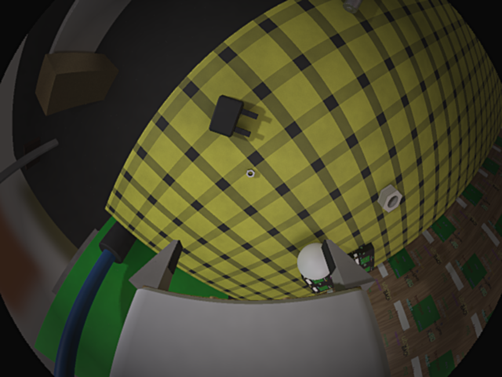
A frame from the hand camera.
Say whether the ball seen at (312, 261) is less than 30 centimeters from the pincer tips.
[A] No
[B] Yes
B
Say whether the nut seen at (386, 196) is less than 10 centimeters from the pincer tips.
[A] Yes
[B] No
B
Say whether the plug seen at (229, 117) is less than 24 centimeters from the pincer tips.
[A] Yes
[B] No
A
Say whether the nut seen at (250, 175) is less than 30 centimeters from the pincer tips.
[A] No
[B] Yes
B
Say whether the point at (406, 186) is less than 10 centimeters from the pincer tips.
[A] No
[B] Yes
A
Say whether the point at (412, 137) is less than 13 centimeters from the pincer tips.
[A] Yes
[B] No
B
